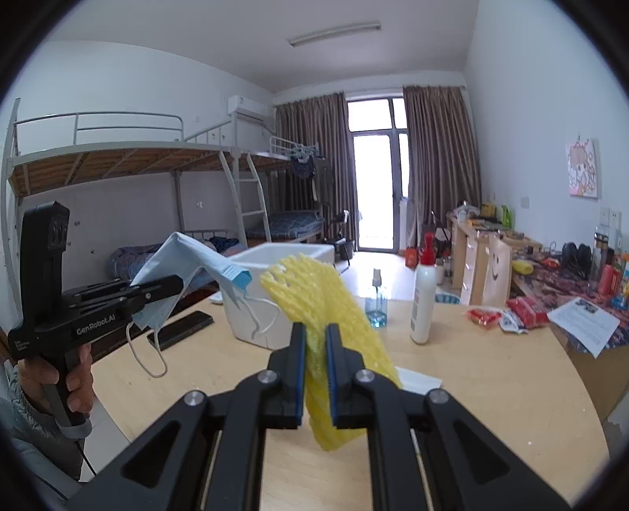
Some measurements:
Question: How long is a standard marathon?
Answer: About 42.2 kilometres

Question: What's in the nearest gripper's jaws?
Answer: It's holding a piece of yellow, net-like material.

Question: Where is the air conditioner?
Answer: On the wall, next to the curtains

Question: How far is the wooden table at (491, 377) from me, looking through this camera?
Answer: 27 centimetres.

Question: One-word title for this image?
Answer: Dormitory

Question: what is distance of the small blue spray bottle at (376, 303) to the camera
Answer: 46 centimetres.

Question: What's the spatial distance between the spot at pixel (194, 195) and the wooden table at (491, 377)?
Answer: 305 centimetres.

Question: Please determine how far apart the small blue spray bottle at (376, 303) and the spot at (423, 303) are.
Answer: 11 centimetres.

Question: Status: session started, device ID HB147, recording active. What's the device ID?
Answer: The device ID is HB147.

